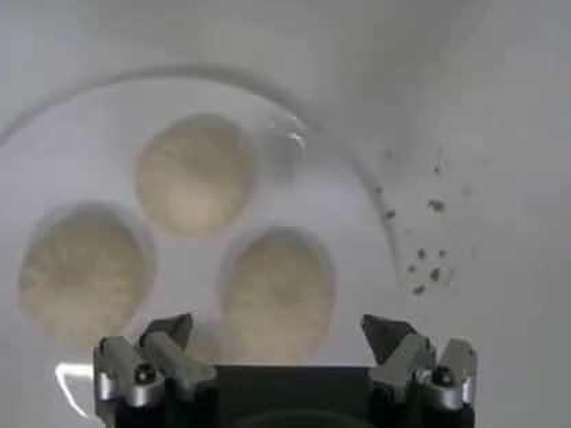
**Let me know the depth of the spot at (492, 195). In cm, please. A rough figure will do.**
36 centimetres

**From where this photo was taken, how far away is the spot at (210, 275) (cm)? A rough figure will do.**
31 centimetres

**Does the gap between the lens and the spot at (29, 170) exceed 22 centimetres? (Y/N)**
Y

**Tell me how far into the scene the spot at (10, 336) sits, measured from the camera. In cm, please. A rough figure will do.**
29 centimetres

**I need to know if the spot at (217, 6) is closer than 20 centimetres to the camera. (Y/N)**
N

